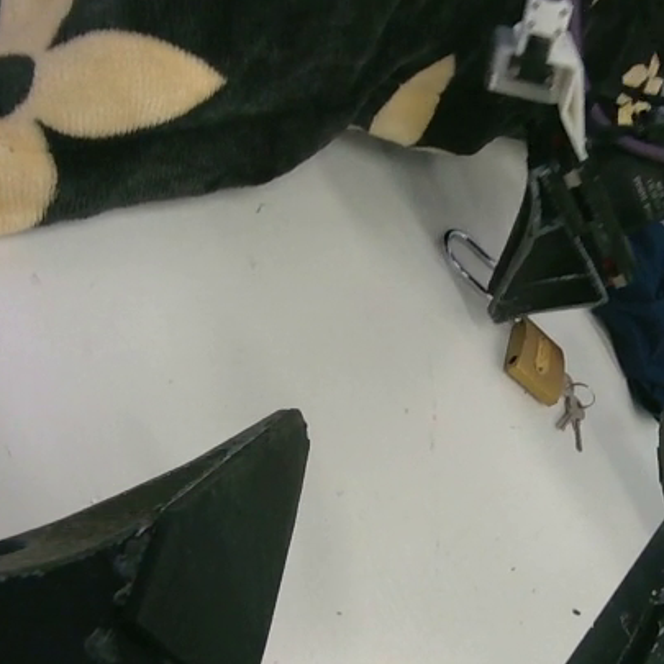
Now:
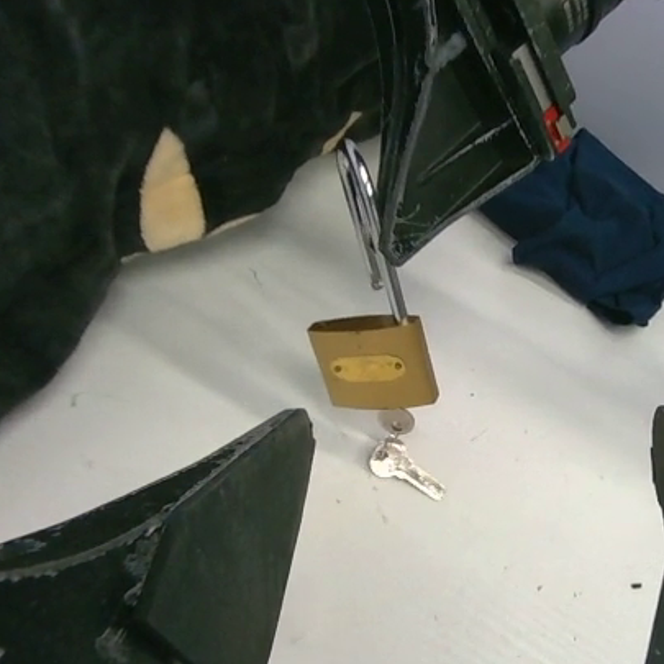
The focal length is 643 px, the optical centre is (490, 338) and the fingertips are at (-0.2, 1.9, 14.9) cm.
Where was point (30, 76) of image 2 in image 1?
out of view
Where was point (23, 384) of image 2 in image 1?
[250, 174]
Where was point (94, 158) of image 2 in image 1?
[397, 43]
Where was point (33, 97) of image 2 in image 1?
out of view
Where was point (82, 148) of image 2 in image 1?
[396, 31]
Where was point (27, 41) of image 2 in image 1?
out of view
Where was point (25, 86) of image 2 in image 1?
out of view
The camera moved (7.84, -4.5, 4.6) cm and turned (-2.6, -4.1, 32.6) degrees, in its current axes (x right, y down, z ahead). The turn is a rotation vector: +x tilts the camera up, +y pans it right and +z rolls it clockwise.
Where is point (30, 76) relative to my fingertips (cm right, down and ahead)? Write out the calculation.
In image 1: out of view, so can't triangulate
Depth ≈ 26.1 cm
Right of the camera ≈ -19.0 cm
Down from the camera ≈ -10.8 cm
Offset = (right, down, depth) - fingertips = (-19.0, -10.8, 26.1) - (-0.2, 1.9, 14.9) = (-18.8, -12.7, 11.2) cm
If I closed now, would that point be between the fingertips? no
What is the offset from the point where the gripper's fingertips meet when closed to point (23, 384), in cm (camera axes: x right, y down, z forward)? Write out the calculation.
In image 1: (250, 174)
Lens distortion: small
Without the rotation = (250, 174) rotated by (2.6, 4.1, -32.6) degrees = (240, 289)
Parallax in x = 240 - 23 = 217 px
Pixels from centre = 240 - 490 = -250 px
Depth = (focal length * move right - pixels from centre * move ahead) / parallax = (643 * 7.84 - (-250) * 4.6) / 217 = (5041.12 - (-1150)) / 217 = 6191.12 / 217 = 28.5 cm
Right of the camera ≈ -21.0 cm
Down from the camera ≈ 2.1 cm
Offset = (right, down, depth) - fingertips = (-21.0, 2.1, 28.5) - (-0.2, 1.9, 14.9) = (-20.8, 0.2, 13.6) cm
If I closed now, would that point be between the fingertips? no
